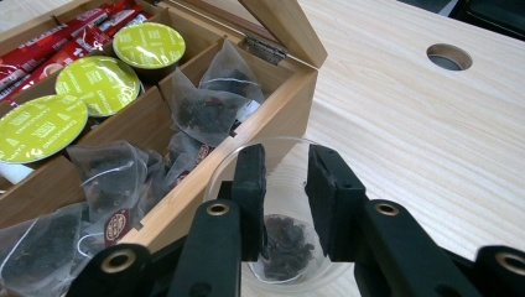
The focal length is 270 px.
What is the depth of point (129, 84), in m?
0.198
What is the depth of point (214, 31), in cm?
21.6
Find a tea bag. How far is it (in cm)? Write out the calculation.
Pixel: (204, 108)
Opposite edges: (191, 135), (210, 90)
Size in pixels = √((210 - 191)² + (135 - 90)²) = 49 px
True size ≈ 3.4 cm
Depth = focal length · true size / size in pixels = 270 · 3.4 / 49 = 18.7 cm
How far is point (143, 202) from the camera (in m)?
0.149
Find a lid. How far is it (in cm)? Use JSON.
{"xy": [42, 125], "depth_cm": 15.6}
